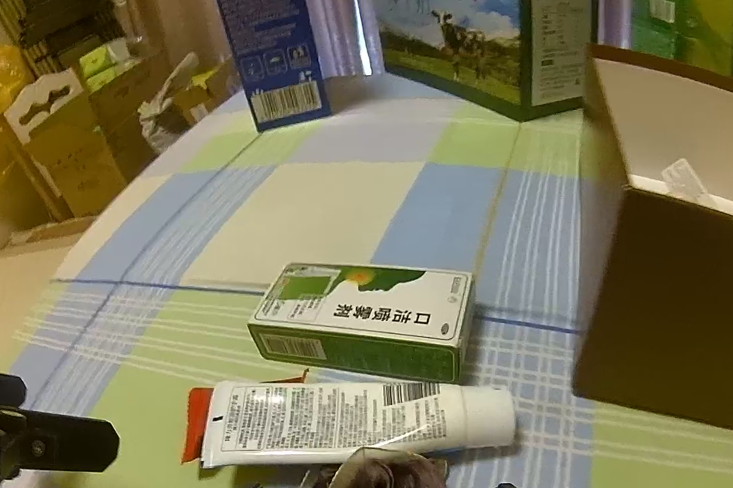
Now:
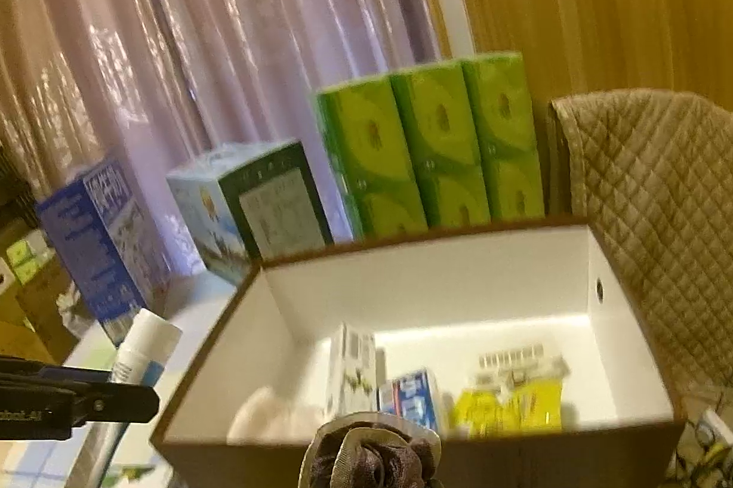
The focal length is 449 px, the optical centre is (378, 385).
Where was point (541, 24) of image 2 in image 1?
out of view
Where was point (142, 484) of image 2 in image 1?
[401, 299]
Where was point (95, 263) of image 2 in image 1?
[269, 9]
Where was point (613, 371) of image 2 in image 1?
out of view
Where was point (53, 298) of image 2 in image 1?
[133, 106]
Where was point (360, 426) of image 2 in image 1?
moved
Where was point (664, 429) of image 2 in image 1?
out of view
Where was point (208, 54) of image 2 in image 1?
out of view
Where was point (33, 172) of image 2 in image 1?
out of view
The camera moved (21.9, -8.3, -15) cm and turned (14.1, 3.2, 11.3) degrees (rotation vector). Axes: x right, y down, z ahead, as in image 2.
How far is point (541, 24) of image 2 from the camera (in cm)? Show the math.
Same point in image 1: out of view, so can't triangulate
Estimated depth ≈ 42.1 cm
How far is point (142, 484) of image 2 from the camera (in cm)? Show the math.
Same point in image 1: (401, 299)
Lens distortion: too large to triangulate
Estimated depth ≈ 37.7 cm
